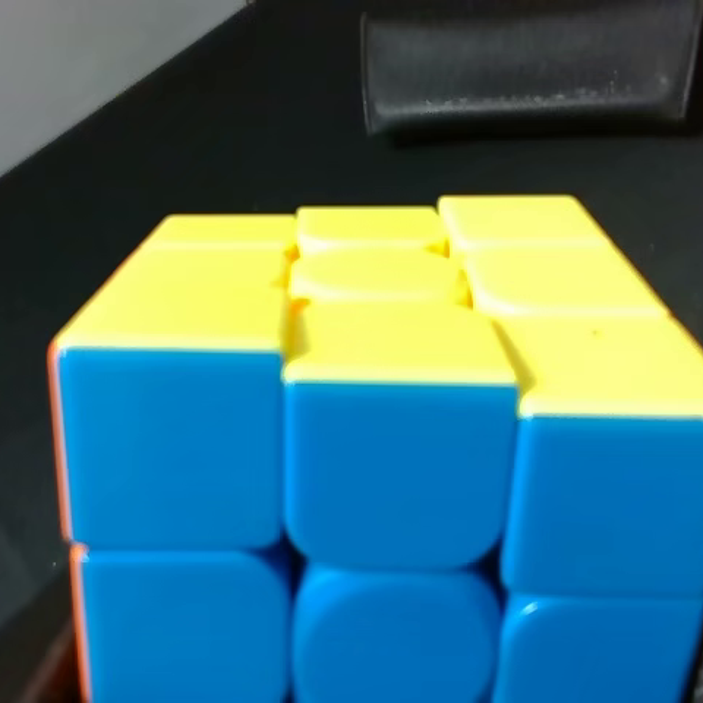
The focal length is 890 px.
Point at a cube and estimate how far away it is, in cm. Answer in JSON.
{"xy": [400, 388], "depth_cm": 6.8}
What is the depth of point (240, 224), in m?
0.11
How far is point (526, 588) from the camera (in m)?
0.07
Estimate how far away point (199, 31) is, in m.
0.58
